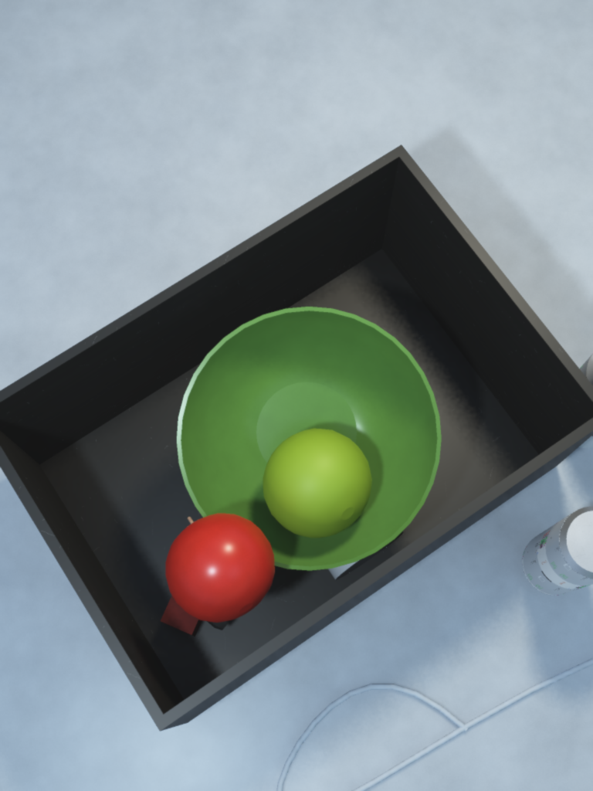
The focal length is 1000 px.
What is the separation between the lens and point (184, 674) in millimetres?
819

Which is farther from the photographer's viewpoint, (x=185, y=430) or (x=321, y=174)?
(x=321, y=174)

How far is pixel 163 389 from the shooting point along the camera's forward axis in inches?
34.97

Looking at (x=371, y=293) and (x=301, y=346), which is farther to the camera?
(x=371, y=293)

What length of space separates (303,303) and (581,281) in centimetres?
25.7

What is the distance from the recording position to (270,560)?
688 mm

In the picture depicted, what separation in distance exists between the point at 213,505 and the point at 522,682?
0.30m

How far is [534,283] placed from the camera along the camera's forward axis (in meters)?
0.92

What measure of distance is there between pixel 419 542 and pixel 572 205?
1.375 feet

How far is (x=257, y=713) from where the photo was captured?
814 mm

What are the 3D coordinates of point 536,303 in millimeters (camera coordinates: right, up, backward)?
(219, 84, -914)

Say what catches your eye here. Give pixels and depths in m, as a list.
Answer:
- can [562,555]: 0.721 m

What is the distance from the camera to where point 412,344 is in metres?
0.90

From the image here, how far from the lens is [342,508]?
72.0cm

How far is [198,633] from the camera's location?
82.9 cm

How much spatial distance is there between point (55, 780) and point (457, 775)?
322 mm

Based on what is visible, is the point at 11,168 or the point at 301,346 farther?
the point at 11,168

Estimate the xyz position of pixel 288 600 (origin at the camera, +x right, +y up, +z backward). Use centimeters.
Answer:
(-0.7, -17.1, -83.6)
